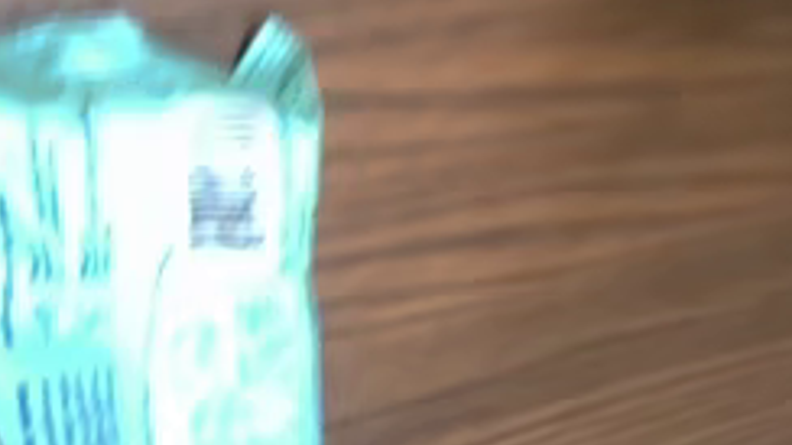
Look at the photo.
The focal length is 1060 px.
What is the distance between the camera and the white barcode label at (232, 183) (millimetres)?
175 mm
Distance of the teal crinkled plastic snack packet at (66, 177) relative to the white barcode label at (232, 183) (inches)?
1.0 in
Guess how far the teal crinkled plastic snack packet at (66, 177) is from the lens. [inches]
6.3 in
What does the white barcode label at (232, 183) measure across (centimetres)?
1.6 cm
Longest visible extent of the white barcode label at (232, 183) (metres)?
0.025 m
